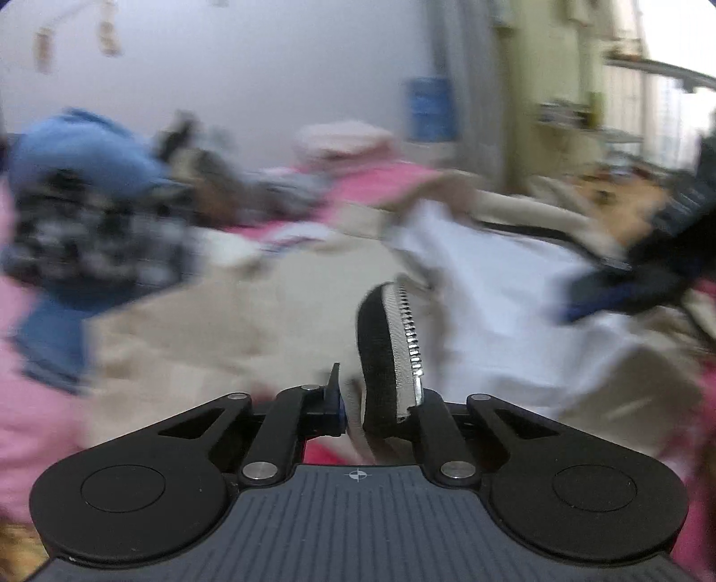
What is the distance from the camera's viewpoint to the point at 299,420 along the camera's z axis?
85 mm

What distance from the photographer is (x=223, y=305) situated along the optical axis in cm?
35.1

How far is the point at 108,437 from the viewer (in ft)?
0.753

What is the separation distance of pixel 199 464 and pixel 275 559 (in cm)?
3.1

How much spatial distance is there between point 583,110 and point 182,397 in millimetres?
2163

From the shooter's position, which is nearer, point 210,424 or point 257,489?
point 257,489

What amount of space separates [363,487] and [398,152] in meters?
0.901

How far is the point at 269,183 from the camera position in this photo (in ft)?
2.067

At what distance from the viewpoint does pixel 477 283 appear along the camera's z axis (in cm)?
37.9

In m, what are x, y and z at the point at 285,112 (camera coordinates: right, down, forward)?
(-0.387, -0.970, 1.556)

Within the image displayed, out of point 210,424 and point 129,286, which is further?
point 129,286

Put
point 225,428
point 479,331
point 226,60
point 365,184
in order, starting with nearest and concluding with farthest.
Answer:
1. point 225,428
2. point 479,331
3. point 365,184
4. point 226,60

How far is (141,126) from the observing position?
4.288 ft

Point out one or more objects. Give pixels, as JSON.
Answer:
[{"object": "bed", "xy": [40, 425]}]

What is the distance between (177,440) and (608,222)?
6.726 ft

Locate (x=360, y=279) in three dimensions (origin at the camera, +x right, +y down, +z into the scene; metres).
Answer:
(0.004, -0.020, 0.427)

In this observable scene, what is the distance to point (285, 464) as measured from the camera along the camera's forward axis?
66mm

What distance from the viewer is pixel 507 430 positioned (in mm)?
76
